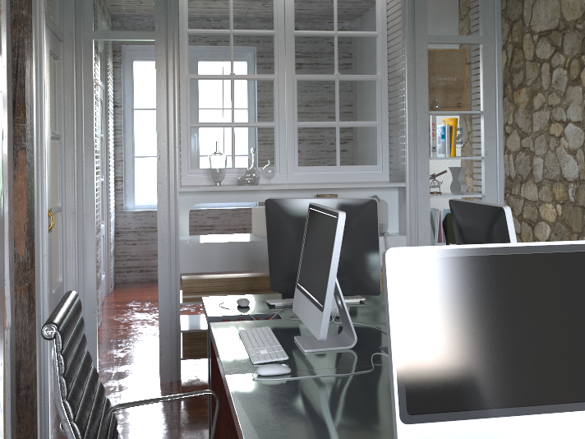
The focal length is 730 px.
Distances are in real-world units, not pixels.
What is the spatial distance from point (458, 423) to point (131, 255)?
7.16 m

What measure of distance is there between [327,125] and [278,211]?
204 cm

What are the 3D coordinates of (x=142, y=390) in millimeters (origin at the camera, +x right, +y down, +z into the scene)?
(-904, 1021, 4481)

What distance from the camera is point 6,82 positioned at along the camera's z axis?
8.83 ft

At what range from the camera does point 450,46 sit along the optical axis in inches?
227

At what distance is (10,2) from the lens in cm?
279

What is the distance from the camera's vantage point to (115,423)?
214 centimetres

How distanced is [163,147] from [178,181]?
233 millimetres

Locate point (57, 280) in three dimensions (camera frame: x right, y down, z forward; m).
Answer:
(-1.33, 0.35, 4.16)

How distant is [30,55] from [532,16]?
9.92ft

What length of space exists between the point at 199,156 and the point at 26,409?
234cm

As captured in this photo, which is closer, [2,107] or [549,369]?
[549,369]

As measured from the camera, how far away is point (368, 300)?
337 cm

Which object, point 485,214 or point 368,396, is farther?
point 485,214

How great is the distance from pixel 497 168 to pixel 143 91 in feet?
15.4

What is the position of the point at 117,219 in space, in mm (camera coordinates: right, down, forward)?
(-1974, -7, 8187)

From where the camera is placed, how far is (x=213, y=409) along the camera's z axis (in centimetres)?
295

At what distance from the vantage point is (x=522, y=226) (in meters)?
4.72

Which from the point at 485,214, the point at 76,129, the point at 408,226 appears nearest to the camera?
the point at 485,214

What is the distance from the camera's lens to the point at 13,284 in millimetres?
2832

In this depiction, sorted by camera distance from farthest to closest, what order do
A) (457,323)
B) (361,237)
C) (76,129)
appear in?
(76,129) → (361,237) → (457,323)

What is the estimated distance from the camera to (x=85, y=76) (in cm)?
439

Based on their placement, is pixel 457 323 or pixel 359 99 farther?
pixel 359 99
